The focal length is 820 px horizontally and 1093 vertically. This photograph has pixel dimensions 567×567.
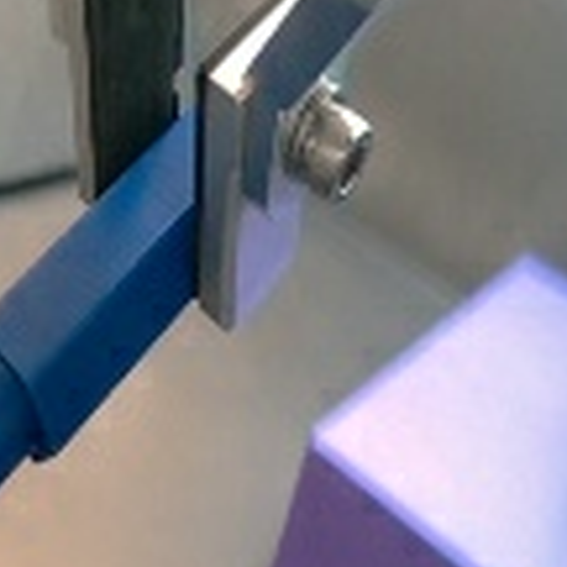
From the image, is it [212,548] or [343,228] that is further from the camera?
[343,228]

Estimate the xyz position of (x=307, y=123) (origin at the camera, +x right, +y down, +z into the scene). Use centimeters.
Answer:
(0.3, -1.6, 11.8)

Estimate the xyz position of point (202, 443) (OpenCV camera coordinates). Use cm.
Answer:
(-3.4, 5.0, 33.5)

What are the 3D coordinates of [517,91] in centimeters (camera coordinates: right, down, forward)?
(13.4, -8.3, 52.2)

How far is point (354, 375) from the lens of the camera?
1.381 ft

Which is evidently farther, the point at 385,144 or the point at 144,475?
the point at 385,144

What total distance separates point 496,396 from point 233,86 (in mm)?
229

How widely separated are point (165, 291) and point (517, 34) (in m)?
0.43

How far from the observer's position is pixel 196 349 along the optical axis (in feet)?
1.27

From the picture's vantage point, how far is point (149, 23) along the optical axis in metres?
0.14

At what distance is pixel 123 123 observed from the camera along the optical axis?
144mm

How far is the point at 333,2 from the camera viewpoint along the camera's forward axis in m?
0.12

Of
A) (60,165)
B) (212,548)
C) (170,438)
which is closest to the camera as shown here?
(212,548)

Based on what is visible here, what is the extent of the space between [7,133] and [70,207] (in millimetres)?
46

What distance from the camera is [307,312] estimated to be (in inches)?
17.90

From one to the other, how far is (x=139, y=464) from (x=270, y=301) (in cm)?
15.5

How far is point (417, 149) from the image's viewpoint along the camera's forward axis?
1.799 ft

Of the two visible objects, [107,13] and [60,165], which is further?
[60,165]

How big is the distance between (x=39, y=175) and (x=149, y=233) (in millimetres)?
345

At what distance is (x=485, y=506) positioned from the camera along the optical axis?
263 millimetres

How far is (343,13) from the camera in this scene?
0.12 metres

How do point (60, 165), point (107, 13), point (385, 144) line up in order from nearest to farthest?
point (107, 13) < point (60, 165) < point (385, 144)

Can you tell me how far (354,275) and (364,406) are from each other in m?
0.23
